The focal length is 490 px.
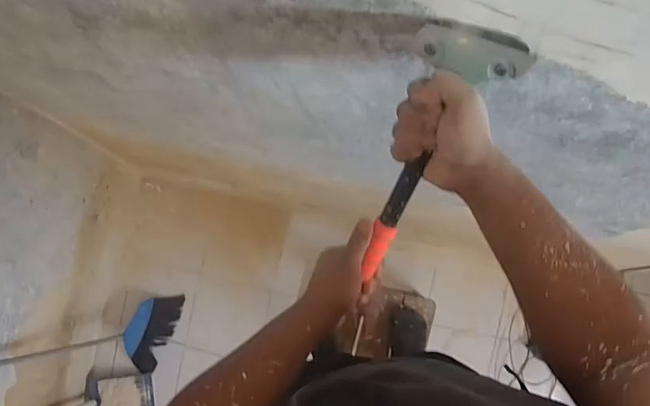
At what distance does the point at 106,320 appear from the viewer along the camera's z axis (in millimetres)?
1776

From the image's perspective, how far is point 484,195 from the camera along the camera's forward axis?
38.7cm

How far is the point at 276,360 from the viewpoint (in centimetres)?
44.5

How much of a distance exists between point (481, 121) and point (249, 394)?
31.0cm

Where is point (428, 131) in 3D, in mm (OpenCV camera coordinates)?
(86, -60, 397)

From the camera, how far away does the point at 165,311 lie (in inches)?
71.07

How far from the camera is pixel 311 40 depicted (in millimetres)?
469

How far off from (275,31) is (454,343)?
158.4 centimetres

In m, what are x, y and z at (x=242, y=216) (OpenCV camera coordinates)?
(-0.319, 0.051, 1.862)

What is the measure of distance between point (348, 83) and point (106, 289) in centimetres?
153.9

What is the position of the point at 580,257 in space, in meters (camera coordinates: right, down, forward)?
(0.202, 0.041, 0.344)

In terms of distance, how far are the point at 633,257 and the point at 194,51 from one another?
3.161 feet

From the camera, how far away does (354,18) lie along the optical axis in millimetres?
407

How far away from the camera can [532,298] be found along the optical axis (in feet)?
1.211

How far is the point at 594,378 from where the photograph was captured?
317 millimetres

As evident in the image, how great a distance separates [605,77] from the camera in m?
0.367
